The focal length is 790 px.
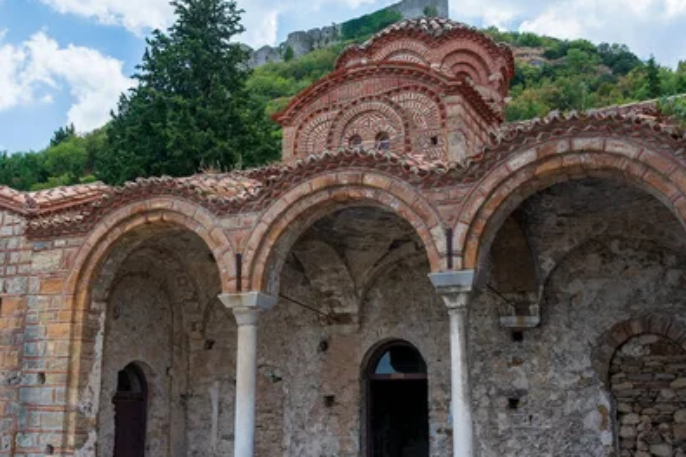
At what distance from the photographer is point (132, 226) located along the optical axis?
404 inches

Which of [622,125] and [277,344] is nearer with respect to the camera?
[622,125]

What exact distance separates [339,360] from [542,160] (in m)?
4.88

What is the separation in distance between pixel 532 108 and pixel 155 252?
1107 inches

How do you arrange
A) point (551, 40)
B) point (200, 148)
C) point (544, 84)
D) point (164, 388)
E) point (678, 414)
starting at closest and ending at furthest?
1. point (678, 414)
2. point (164, 388)
3. point (200, 148)
4. point (544, 84)
5. point (551, 40)

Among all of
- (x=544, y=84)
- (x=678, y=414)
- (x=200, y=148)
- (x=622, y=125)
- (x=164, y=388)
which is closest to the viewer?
(x=622, y=125)

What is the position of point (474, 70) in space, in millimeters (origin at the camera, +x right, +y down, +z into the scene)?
(2832, -3414, 17377)

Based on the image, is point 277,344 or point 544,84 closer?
point 277,344

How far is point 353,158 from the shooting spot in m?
9.24

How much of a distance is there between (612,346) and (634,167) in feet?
10.7

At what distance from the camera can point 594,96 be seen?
4046cm

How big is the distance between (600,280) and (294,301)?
166 inches

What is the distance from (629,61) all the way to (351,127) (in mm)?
38048

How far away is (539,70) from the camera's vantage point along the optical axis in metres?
47.3

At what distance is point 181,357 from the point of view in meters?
12.7

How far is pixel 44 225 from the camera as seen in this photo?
10.6 m

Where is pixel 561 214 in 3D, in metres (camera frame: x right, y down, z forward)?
(2.78, -0.18, 10.32)

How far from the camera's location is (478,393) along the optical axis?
1099cm

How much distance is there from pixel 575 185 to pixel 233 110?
51.7ft

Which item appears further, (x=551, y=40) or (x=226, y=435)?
(x=551, y=40)

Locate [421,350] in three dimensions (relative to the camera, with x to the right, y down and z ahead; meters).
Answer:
(1.11, 1.75, 11.46)

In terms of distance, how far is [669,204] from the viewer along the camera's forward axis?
7.82 m

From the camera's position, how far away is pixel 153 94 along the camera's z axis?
23.2 m
